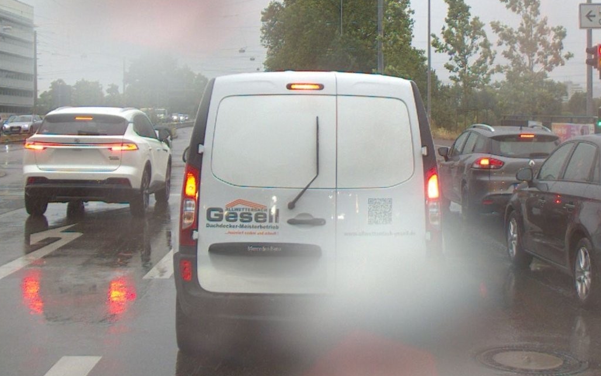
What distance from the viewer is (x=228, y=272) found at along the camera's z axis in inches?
229

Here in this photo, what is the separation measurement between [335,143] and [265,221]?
0.62 m

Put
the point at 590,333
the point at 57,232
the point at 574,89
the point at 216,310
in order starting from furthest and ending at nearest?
the point at 574,89
the point at 57,232
the point at 590,333
the point at 216,310

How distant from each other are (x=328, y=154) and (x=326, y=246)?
53 cm

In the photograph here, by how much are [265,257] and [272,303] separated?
0.88 ft

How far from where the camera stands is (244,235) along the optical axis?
578 cm

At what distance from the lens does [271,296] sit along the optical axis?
572 centimetres

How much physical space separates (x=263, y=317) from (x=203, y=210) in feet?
2.35

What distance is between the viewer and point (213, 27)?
5709 millimetres

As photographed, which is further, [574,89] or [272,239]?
[574,89]

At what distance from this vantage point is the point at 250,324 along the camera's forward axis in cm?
571

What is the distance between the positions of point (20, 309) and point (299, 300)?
9451 millimetres

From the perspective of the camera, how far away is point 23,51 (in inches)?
552

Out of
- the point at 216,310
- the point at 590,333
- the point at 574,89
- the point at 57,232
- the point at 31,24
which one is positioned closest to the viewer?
the point at 216,310

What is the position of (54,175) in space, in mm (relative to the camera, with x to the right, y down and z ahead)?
(-3649, -182, 14203)

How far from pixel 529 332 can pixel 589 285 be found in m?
1.74

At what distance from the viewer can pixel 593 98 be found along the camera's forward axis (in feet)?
95.7

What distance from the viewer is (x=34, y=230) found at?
14.3 m

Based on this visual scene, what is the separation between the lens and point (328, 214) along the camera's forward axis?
227 inches

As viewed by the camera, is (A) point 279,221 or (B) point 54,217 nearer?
(A) point 279,221

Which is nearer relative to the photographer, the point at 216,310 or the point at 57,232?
the point at 216,310

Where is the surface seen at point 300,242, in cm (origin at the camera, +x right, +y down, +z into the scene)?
(0, 31, 575)

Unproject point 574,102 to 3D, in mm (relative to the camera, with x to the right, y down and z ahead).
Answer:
(6820, -2019, 23179)
